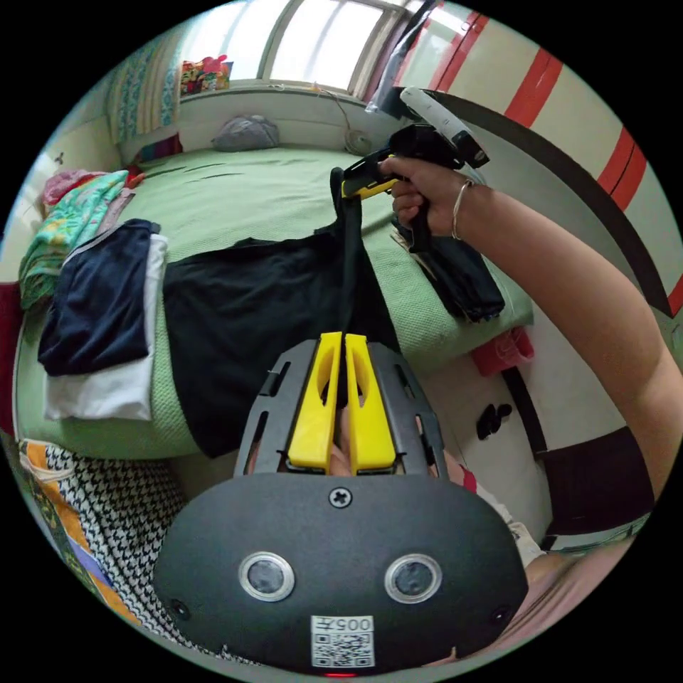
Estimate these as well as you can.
What is the depth value of the spot at (180, 363) in mm? Answer in JSON.

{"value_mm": 257}

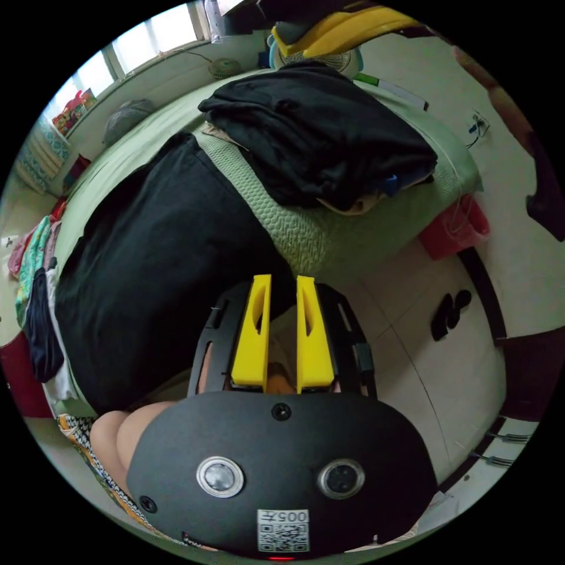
What is the depth value of the spot at (190, 235) in mm? Answer in JSON.

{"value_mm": 161}

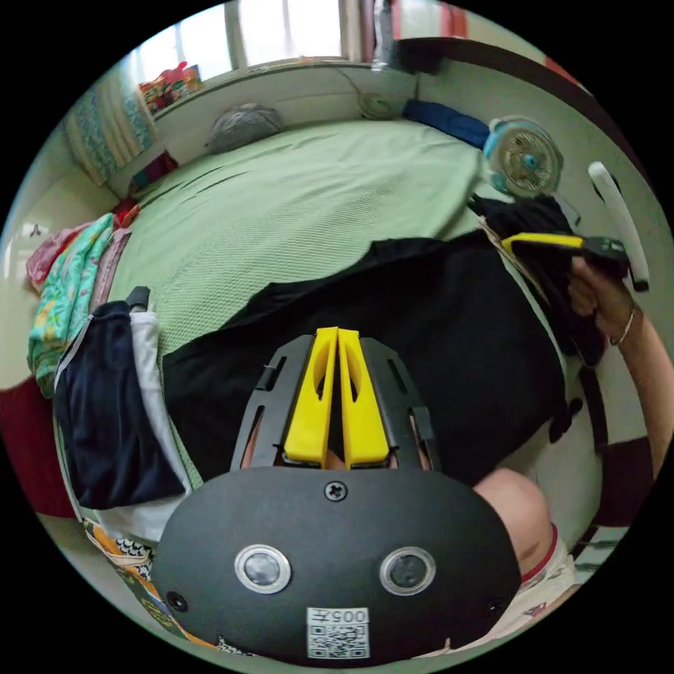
What is the depth value of the spot at (451, 410) in mm? Answer in JSON.

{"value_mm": 207}

